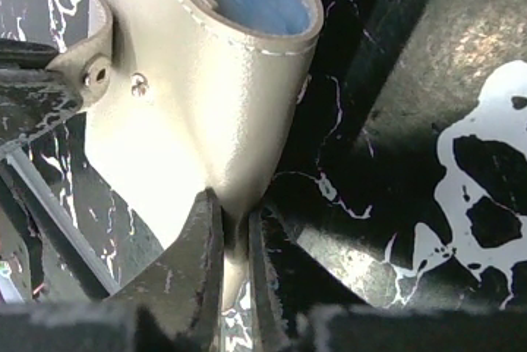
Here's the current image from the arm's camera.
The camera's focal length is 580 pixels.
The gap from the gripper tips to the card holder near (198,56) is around 5 centimetres.
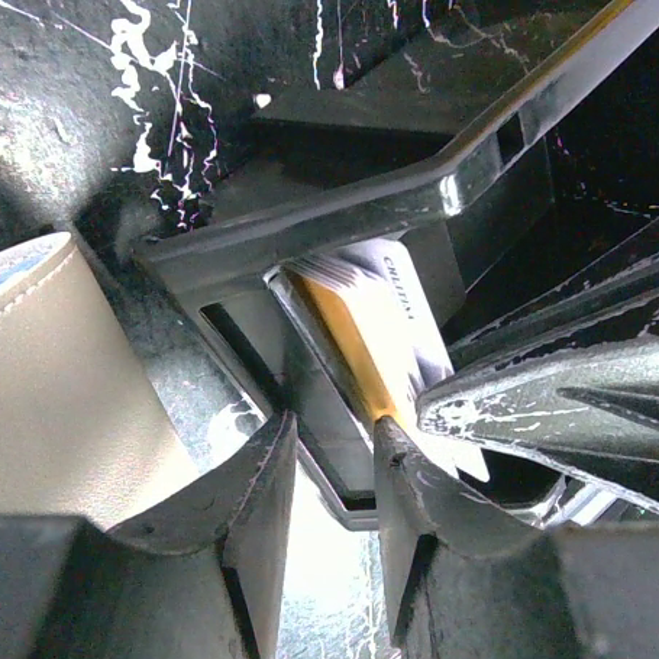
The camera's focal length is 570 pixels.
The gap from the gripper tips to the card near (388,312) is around 4 centimetres.
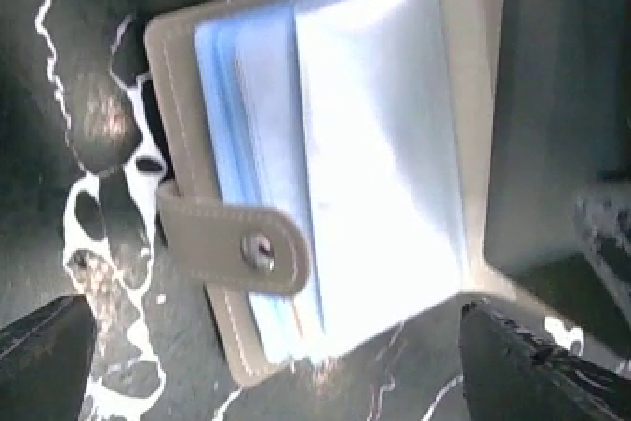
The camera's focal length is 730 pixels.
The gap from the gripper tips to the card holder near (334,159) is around 6 centimetres.
